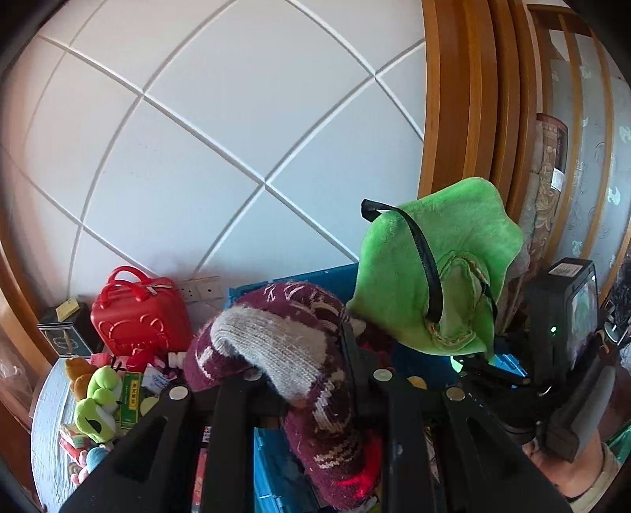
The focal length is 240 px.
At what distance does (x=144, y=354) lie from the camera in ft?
1.671

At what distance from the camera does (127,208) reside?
0.498 m

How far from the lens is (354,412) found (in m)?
0.067

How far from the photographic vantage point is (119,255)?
55.4cm

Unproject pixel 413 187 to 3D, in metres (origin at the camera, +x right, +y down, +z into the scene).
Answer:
(0.304, -0.246, 0.681)

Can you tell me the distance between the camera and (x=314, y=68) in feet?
1.443

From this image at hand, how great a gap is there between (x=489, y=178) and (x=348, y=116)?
0.479m

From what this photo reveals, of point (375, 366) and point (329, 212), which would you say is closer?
point (375, 366)

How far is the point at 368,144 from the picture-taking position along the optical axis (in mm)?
580

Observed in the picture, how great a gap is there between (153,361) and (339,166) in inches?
28.45

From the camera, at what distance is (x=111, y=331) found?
18.75 inches

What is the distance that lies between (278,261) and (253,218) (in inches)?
5.97

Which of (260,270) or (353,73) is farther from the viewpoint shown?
(260,270)

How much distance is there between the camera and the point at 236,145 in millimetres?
508

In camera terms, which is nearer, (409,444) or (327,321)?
(409,444)

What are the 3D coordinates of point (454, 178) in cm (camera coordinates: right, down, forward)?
(39.2, -24.9, 57.4)

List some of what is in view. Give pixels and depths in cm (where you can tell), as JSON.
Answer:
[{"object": "green plush hat", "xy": [438, 268]}, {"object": "dark box", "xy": [67, 332]}, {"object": "red toy suitcase", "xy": [138, 312], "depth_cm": 49.0}, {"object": "round table", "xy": [51, 446]}, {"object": "blue crate", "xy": [276, 474]}]

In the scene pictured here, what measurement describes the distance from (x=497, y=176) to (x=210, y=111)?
825mm
